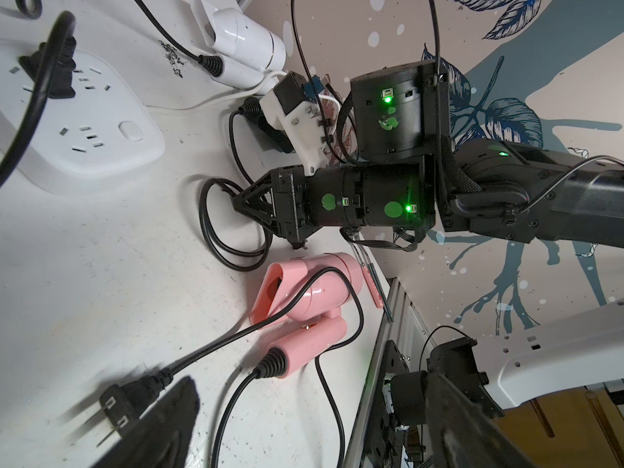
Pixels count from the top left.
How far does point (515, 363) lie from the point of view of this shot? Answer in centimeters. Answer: 31.6 centimeters
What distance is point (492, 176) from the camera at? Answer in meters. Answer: 0.208 meters
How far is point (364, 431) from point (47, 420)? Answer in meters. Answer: 0.325 meters
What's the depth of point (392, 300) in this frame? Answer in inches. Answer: 24.1 inches
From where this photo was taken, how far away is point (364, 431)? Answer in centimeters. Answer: 35.4 centimeters
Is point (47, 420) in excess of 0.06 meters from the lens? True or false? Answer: true
